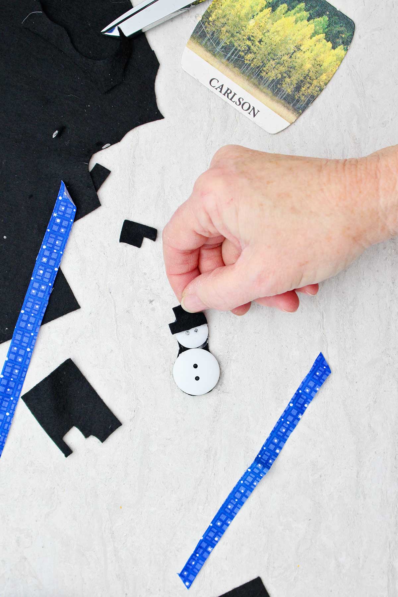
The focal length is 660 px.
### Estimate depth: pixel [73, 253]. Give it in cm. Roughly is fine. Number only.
47

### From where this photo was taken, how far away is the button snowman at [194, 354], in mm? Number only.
464

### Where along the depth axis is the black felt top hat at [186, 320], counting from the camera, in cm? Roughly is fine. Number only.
47

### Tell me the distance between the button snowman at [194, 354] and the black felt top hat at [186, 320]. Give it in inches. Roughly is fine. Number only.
1

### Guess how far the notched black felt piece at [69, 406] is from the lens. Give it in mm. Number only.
467

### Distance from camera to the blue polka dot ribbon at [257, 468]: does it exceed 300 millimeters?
yes

